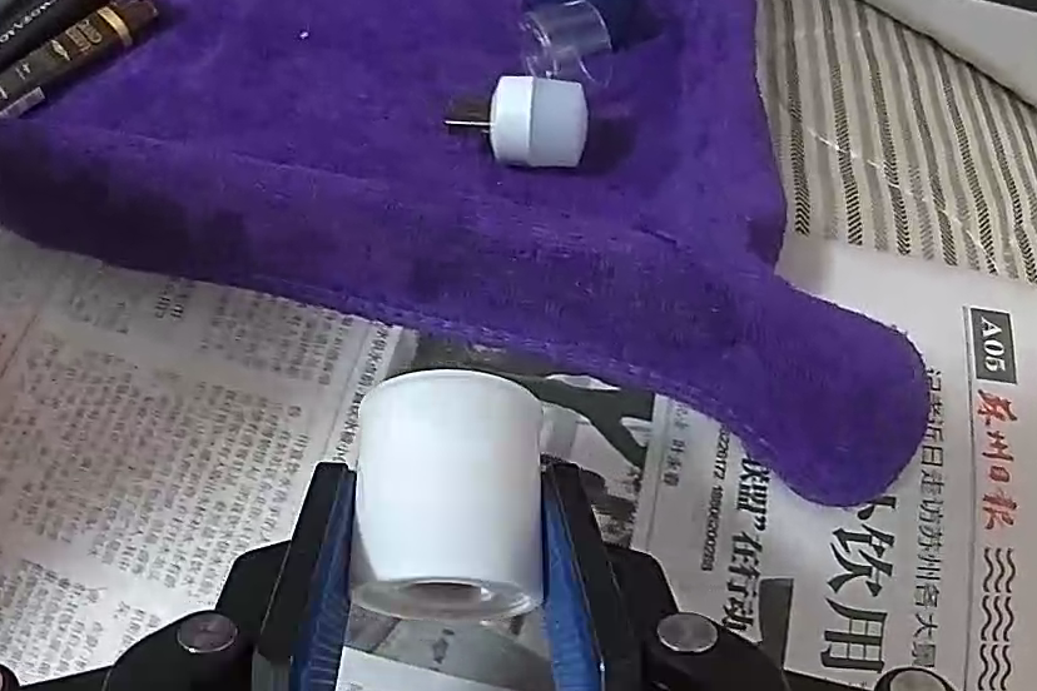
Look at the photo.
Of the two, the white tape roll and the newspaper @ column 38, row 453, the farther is the newspaper.
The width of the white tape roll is 0.026 m.
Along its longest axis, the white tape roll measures 0.037 m.
